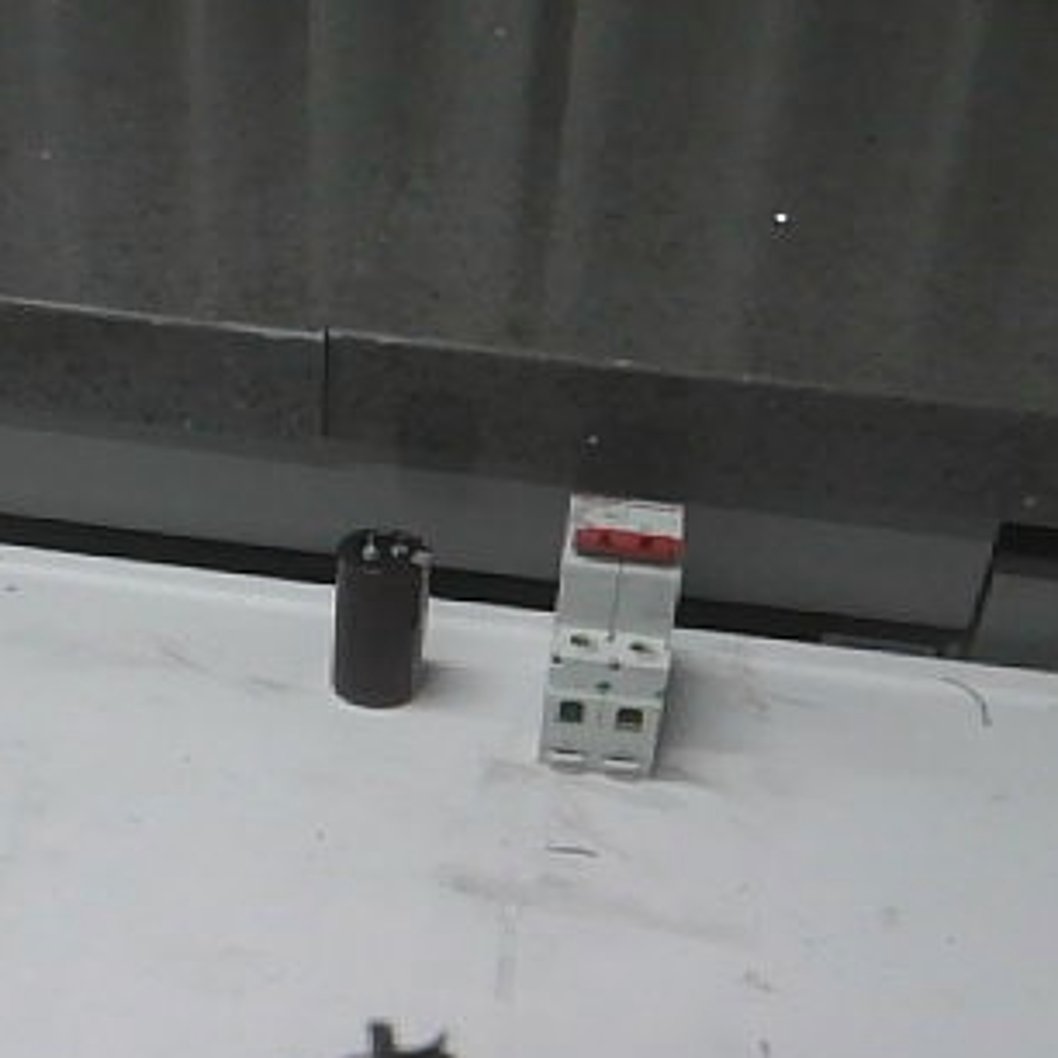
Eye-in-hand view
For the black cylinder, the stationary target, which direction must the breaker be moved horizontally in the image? left
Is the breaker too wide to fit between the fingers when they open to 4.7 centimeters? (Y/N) N.
